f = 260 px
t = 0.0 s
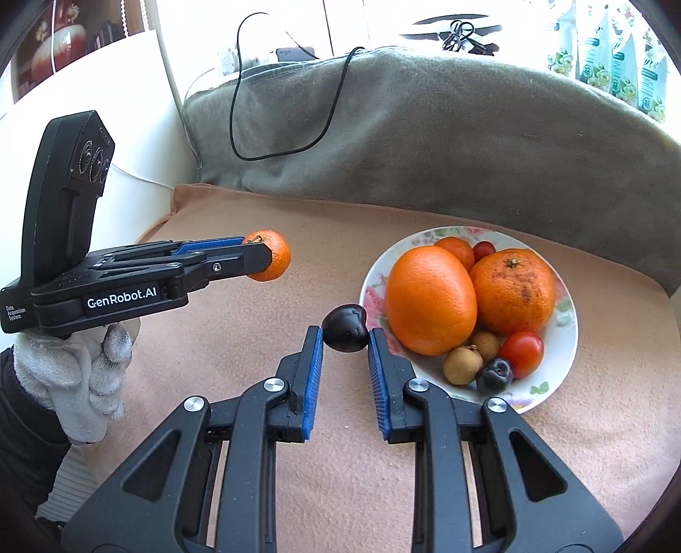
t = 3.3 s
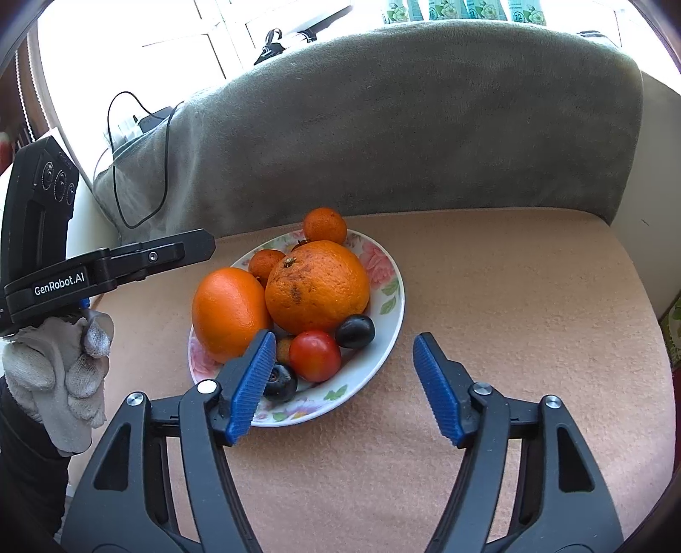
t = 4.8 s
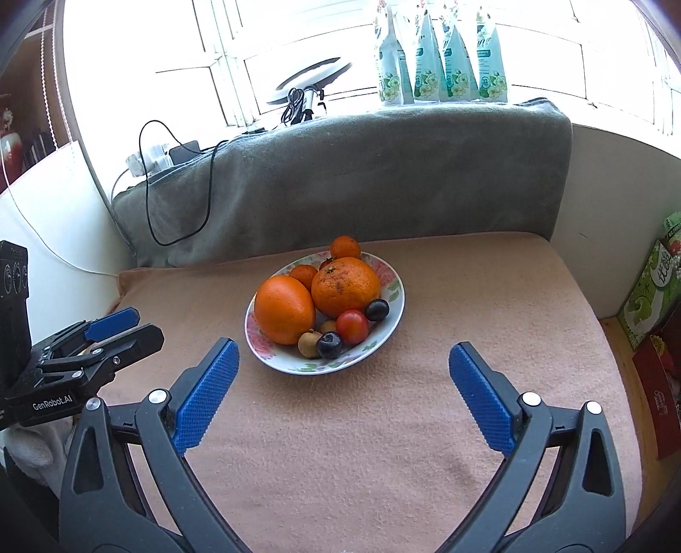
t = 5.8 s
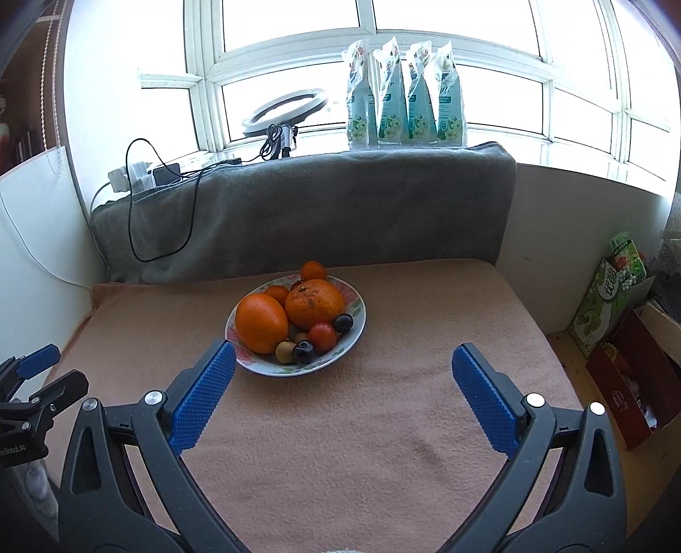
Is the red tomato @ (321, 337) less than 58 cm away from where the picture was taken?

Yes.

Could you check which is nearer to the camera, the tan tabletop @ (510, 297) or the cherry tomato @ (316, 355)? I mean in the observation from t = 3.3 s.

cherry tomato

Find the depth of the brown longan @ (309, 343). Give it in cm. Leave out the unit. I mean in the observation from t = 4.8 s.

24

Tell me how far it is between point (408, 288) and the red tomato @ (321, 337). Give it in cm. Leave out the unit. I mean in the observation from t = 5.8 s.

16

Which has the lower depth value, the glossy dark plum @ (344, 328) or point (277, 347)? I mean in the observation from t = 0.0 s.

glossy dark plum @ (344, 328)

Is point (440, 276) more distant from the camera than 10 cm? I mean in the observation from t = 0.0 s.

Yes.

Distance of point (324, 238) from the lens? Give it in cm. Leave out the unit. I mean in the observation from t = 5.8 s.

39

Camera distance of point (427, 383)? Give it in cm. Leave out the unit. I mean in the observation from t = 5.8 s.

25

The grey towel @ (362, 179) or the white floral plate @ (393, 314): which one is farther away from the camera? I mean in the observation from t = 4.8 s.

grey towel

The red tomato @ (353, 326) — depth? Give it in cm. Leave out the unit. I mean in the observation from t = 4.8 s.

24

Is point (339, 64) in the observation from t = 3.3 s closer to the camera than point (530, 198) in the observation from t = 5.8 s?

Yes.

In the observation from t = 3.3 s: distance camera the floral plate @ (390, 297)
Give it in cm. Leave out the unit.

17

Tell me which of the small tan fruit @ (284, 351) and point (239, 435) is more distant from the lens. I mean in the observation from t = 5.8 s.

small tan fruit @ (284, 351)

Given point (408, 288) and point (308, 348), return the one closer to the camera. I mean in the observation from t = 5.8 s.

point (308, 348)

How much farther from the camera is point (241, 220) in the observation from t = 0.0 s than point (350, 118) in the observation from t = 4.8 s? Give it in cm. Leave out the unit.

9

